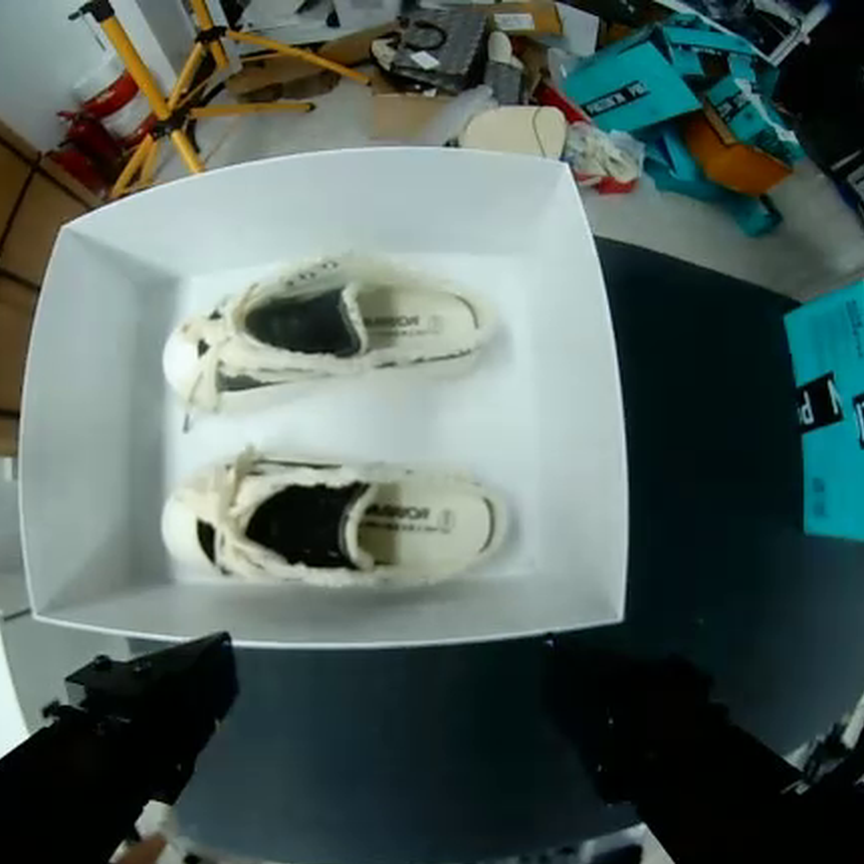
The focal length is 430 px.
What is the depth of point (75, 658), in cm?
42.2
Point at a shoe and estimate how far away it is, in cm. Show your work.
Position in the image: (260, 517)
Endpoints: (327, 584), (340, 465)
Size in the image = √((340 - 327)² + (584 - 465)²) = 120 px
True size ≈ 7.5 cm
Distance = focal length × true size / size in the image = 430 × 7.5 / 120 = 26.9 cm
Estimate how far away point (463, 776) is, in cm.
34.9
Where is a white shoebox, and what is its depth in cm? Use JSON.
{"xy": [491, 222], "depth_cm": 27.7}
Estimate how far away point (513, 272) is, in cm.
33.6
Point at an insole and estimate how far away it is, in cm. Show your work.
Position in the image: (420, 523)
Endpoints: (423, 568), (430, 482)
Size in the image = √((430 - 423)² + (568 - 482)²) = 86 px
True size ≈ 6.4 cm
Distance = focal length × true size / size in the image = 430 × 6.4 / 86 = 32.0 cm
